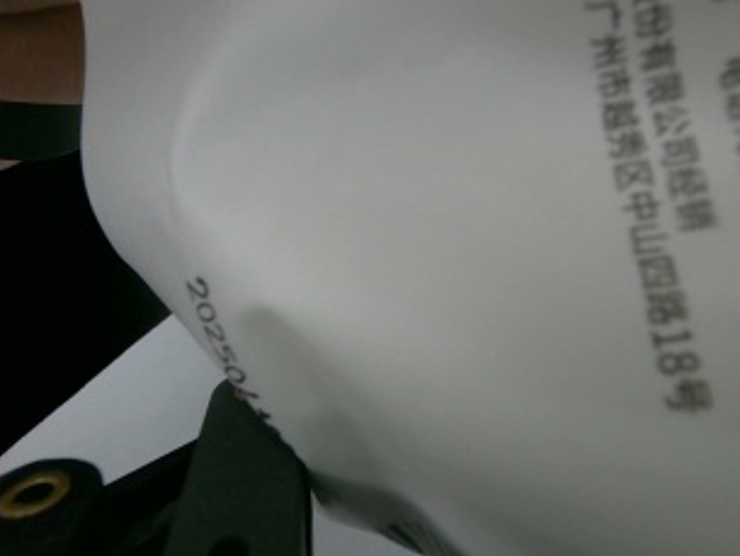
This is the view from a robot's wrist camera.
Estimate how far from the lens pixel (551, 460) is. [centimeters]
It's about 6.0 cm away.
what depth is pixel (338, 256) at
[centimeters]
Estimated at 6.9 cm.
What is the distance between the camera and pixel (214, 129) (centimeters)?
Its depth is about 7.8 cm.
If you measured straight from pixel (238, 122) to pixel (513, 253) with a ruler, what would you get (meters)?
About 0.043 m apart.
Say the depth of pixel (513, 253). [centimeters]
Depth: 6.0 cm.
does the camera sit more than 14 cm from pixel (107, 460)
yes
